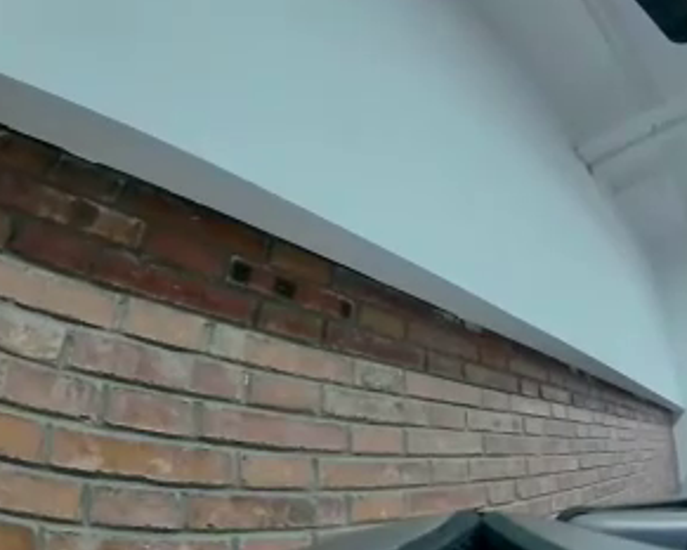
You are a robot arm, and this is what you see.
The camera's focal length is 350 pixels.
Depth comparison between the point at (605, 291) and the point at (331, 492): which is farther?
point at (605, 291)
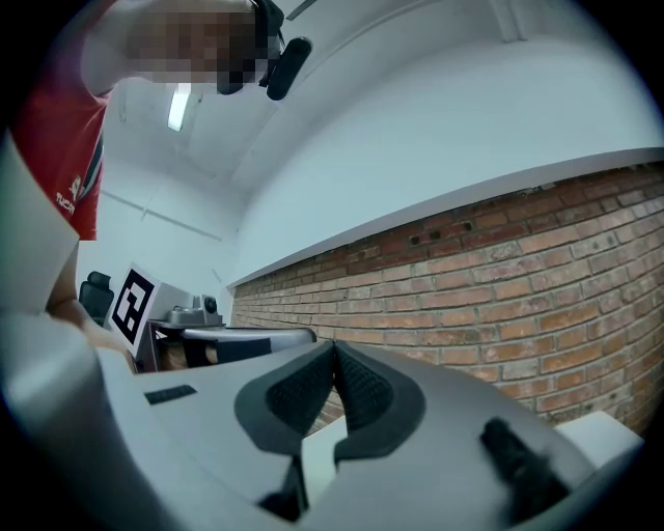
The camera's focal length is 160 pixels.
Depth comparison between the point at (228, 218) and the point at (417, 228): which is farther?
point at (228, 218)
